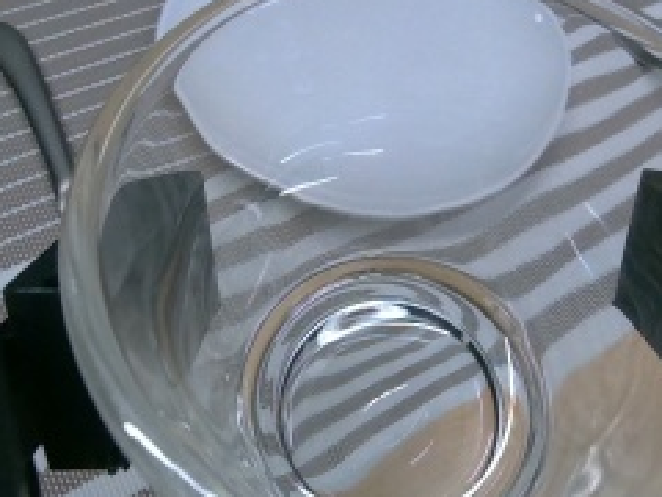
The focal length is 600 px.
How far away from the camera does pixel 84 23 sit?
30.8cm

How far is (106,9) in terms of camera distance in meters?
0.31

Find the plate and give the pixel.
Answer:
(376, 92)

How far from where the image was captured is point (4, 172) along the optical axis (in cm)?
26.7

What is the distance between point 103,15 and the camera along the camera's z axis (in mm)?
311

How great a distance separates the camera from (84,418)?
0.08m

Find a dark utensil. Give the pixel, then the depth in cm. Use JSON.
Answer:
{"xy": [23, 75], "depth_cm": 28.4}

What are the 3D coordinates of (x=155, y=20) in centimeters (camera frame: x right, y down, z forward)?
(-8.9, -11.7, 31.1)

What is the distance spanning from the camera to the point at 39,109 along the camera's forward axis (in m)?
0.28

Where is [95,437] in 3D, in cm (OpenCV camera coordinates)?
(-3.0, 2.4, 7.9)

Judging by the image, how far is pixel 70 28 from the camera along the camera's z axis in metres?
0.31

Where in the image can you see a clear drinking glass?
(445, 299)

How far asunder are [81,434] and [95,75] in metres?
0.25

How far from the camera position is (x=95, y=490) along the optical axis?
0.697 ft

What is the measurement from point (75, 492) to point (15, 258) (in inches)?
3.77
